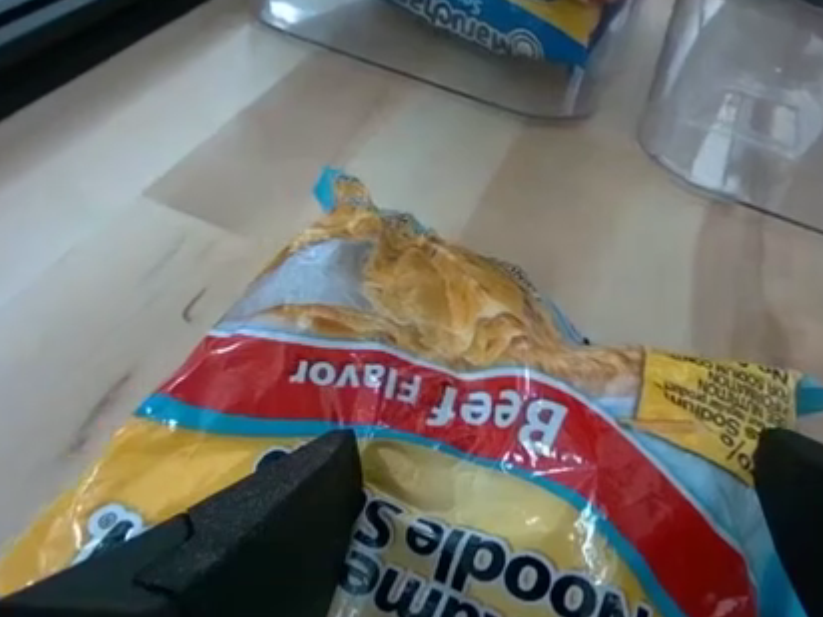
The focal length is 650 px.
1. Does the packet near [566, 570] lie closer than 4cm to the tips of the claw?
yes
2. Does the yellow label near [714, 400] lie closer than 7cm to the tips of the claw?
yes
